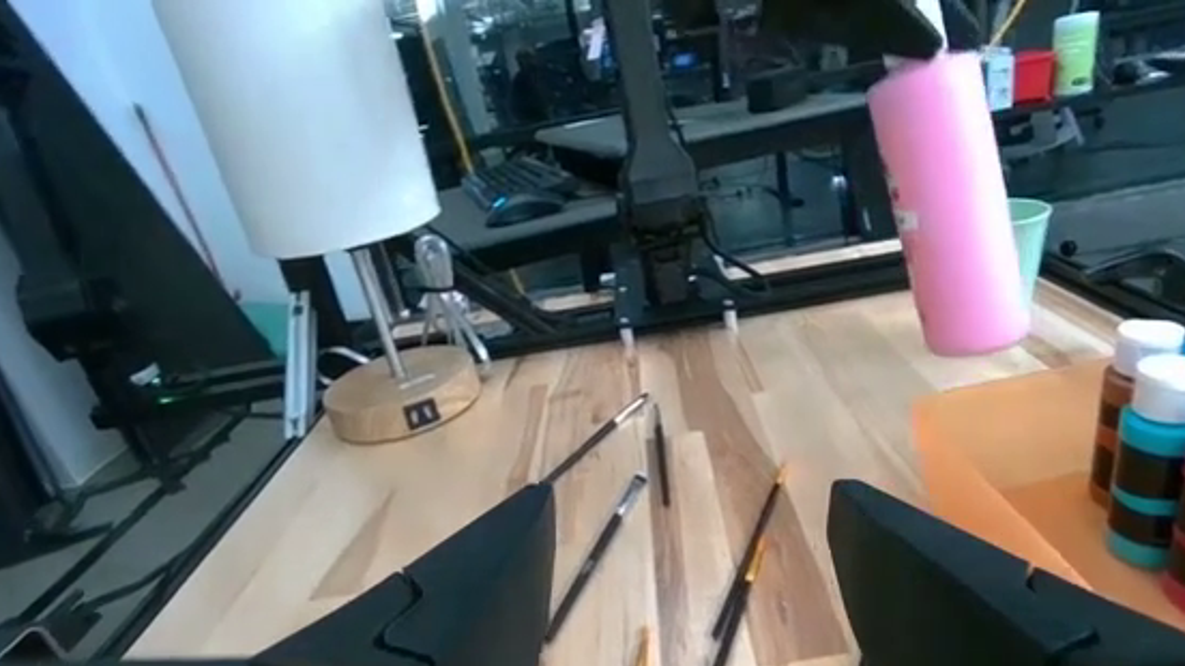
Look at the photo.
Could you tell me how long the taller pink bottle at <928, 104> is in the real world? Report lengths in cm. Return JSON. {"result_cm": 13.5}
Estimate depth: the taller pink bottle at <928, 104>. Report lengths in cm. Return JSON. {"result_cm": 30.2}
